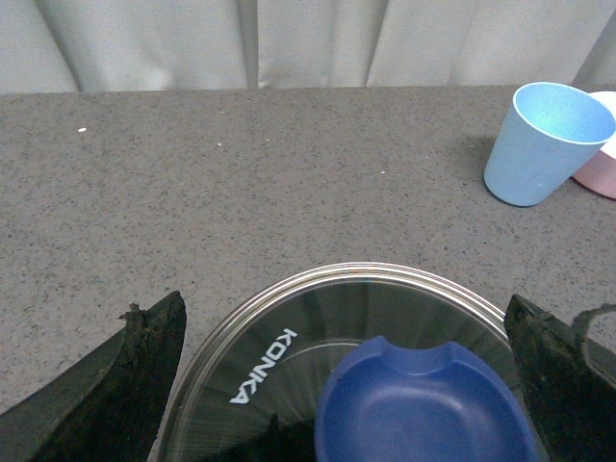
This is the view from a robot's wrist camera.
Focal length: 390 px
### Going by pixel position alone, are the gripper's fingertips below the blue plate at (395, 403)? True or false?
false

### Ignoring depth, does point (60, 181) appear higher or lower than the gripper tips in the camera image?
higher

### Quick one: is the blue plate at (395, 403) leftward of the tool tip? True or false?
false

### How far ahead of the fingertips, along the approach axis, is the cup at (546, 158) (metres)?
0.199

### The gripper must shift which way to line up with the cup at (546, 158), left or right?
right

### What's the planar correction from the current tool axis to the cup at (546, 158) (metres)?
0.170 right, 0.025 down

